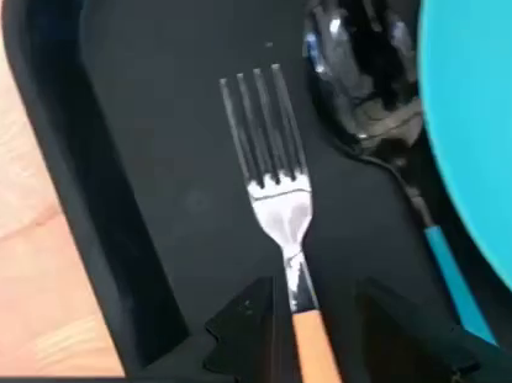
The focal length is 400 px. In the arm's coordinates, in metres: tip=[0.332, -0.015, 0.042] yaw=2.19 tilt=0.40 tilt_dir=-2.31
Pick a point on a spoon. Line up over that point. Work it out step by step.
Spoon: pixel (359, 42)
Where the gripper would land: (313, 278)
Error right in the image: about 0.019 m
Error up in the image: about 0.086 m
Image right, in the arm's axes = (cos(yaw), sin(yaw)) = (cos(2.19), sin(2.19)) = (-0.580, 0.814)
Image up, in the arm's axes = (-sin(yaw), cos(yaw)) = (-0.814, -0.580)
Move = error right * image right + error up * image up = 0.019 * (-0.580, 0.814) + 0.086 * (-0.814, -0.580) = (-0.081, -0.034) m
Goal = tip + move = (0.332, -0.015) + (-0.081, -0.034) = (0.251, -0.049) m
Length of the move = sqrt((-0.081)^2 + (-0.034)^2) = 0.088 m
Lined up to begin with (within 0.02 m)? 0.088 >= 0.02, so no
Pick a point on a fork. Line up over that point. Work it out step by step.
Fork: pixel (268, 145)
Where the gripper would land: (313, 278)
Error right in the image: about -0.018 m
Error up in the image: about 0.054 m
Image right, in the arm's axes = (cos(yaw), sin(yaw)) = (cos(2.19), sin(2.19)) = (-0.580, 0.814)
Image up, in the arm's axes = (-sin(yaw), cos(yaw)) = (-0.814, -0.580)
Move = error right * image right + error up * image up = -0.018 * (-0.580, 0.814) + 0.054 * (-0.814, -0.580) = (-0.034, -0.046) m
Goal = tip + move = (0.332, -0.015) + (-0.034, -0.046) = (0.298, -0.061) m
Length of the move = sqrt((-0.034)^2 + (-0.046)^2) = 0.057 m
Lined up to begin with (within 0.02 m)? 0.057 >= 0.02, so no
